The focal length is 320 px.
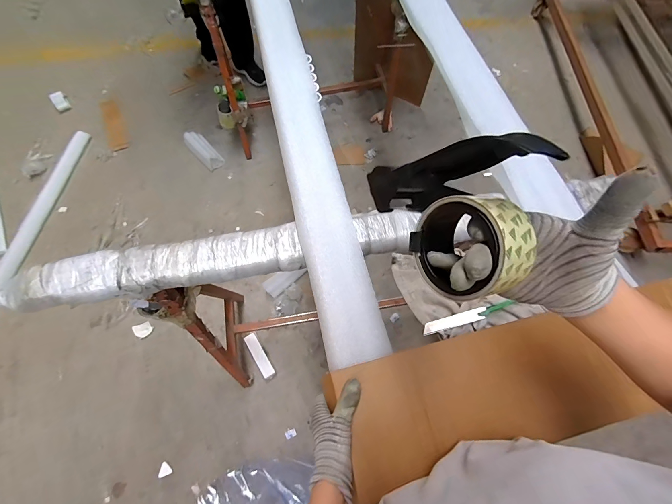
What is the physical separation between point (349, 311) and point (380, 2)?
63.34 inches

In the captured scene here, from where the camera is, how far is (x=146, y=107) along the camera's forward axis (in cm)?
193.4

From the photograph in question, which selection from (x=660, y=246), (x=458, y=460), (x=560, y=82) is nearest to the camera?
(x=458, y=460)

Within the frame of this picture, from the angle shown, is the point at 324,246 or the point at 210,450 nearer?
the point at 324,246

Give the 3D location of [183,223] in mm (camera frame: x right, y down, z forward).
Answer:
(-771, -143, 1600)

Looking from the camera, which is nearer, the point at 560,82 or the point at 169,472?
the point at 169,472

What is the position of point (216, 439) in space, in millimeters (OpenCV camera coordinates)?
(-456, 714, 1202)

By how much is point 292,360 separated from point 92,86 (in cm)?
207.3

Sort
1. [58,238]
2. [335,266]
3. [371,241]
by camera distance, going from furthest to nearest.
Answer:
1. [58,238]
2. [371,241]
3. [335,266]

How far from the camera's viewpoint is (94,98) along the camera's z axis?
1926 millimetres

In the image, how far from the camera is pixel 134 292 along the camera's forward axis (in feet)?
1.90

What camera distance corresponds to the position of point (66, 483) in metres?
1.15

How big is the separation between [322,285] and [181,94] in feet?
6.64

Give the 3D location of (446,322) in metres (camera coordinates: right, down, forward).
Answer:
(0.180, 0.114, 0.515)

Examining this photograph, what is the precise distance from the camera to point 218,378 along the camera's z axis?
4.115ft

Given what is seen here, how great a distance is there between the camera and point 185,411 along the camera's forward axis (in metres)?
1.24

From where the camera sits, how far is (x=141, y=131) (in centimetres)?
186.9

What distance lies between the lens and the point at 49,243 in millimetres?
1492

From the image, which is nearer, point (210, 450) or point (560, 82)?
point (210, 450)

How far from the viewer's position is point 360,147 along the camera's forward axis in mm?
1816

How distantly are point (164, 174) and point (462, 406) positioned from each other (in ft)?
6.07

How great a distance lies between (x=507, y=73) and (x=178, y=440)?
2760 millimetres

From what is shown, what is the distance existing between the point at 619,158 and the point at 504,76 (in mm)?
967
